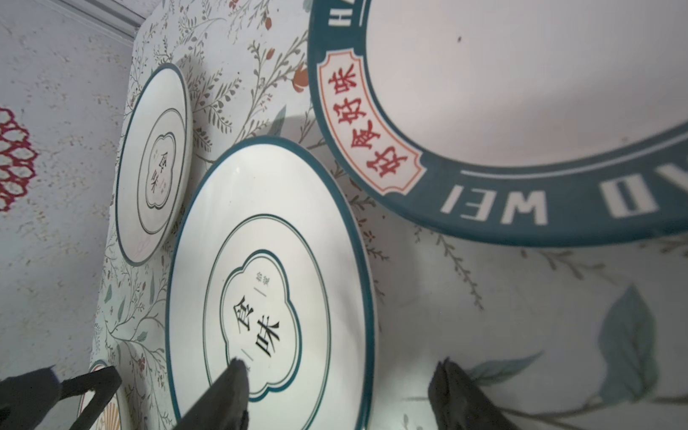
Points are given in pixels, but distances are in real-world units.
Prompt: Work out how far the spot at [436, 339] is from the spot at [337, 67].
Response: About 11.7 cm

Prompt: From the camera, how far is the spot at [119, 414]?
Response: About 27.1 cm

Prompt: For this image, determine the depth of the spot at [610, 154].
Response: About 7.9 cm

